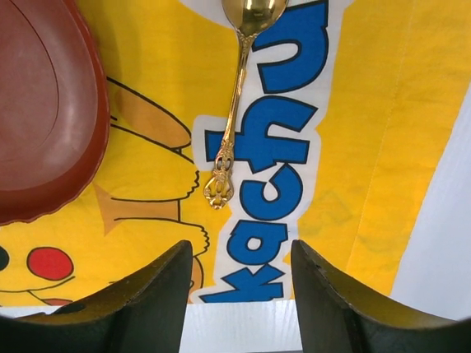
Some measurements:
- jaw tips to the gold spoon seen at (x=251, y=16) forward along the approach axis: 91mm
